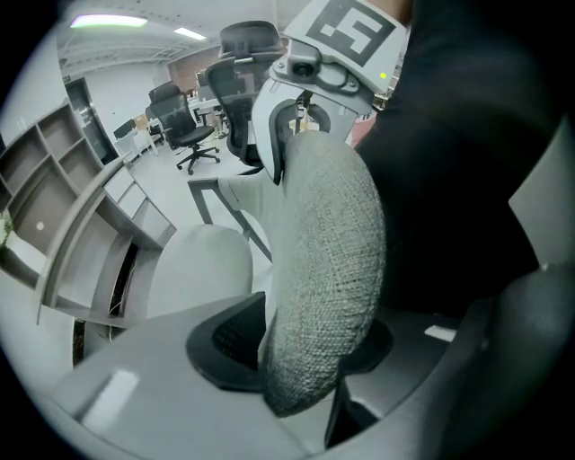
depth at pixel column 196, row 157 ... 1.654 meters.
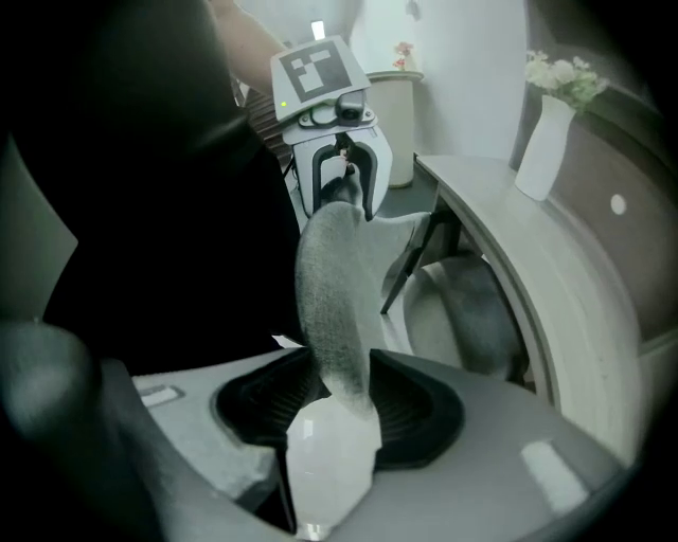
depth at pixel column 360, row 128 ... 0.140 meters.
